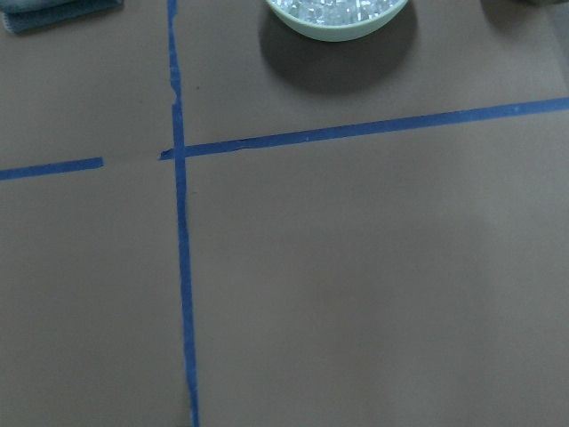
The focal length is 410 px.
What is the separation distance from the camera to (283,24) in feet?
1.194

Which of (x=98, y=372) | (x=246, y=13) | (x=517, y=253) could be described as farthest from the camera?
(x=246, y=13)

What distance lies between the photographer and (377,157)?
0.338 metres

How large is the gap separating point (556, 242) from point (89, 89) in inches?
16.42

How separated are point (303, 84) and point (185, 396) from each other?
0.278 meters

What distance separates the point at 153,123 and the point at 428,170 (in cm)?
24.1

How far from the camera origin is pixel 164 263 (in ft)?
1.148

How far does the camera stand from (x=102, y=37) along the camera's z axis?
1.267ft

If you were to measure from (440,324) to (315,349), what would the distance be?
0.098 m

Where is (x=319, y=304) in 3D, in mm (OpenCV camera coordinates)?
(27, 74, 329)

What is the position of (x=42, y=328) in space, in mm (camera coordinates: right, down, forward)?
(-212, 101, 357)

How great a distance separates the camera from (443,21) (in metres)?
0.346

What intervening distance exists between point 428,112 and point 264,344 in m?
0.231

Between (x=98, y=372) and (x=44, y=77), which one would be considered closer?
(x=98, y=372)

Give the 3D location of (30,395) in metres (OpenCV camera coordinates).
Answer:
(-0.218, 0.157, 0.350)

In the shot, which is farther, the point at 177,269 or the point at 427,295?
the point at 177,269

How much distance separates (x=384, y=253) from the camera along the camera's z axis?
0.327 meters

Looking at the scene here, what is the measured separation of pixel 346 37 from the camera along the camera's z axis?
317mm

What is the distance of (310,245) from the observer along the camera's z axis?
33.6cm

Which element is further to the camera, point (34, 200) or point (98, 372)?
point (34, 200)

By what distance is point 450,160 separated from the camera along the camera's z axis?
33.0cm

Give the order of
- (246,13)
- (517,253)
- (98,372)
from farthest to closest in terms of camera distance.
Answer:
(246,13) > (98,372) > (517,253)

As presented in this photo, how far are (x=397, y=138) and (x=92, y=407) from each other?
0.338 meters
